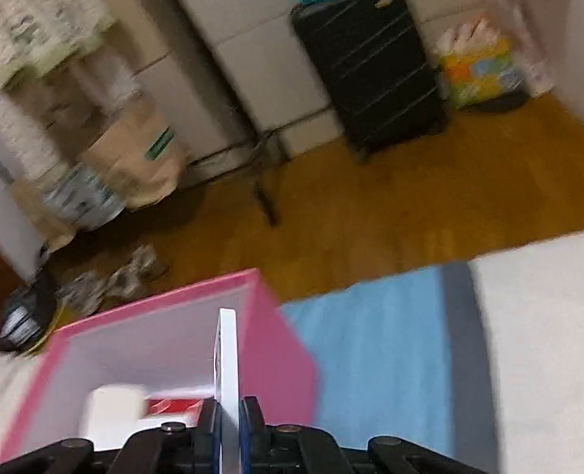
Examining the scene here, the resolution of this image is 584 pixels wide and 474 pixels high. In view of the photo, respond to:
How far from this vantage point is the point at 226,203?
5.462ft

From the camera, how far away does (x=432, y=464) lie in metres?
0.078

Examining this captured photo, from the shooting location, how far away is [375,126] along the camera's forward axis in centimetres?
144.6

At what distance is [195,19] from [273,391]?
1.413 meters

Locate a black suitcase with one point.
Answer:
(368,72)

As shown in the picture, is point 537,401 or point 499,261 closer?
point 537,401

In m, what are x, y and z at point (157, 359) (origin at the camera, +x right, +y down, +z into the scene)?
(-0.118, 0.107, 0.377)

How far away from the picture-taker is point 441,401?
0.951ft

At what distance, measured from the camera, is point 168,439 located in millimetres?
87

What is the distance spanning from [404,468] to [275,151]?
5.485 feet

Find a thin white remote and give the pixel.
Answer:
(228,368)

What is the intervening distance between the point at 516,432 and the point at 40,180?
1316 millimetres

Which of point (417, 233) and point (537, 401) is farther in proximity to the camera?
point (417, 233)

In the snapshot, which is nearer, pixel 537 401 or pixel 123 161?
pixel 537 401

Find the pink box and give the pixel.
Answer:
(289, 368)

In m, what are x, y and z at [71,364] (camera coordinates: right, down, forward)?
(-0.201, 0.114, 0.369)

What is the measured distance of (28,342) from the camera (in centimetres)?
98.2

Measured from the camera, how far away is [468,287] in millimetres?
365

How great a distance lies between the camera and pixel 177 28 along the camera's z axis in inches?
62.96

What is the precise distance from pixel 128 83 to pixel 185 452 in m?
1.652
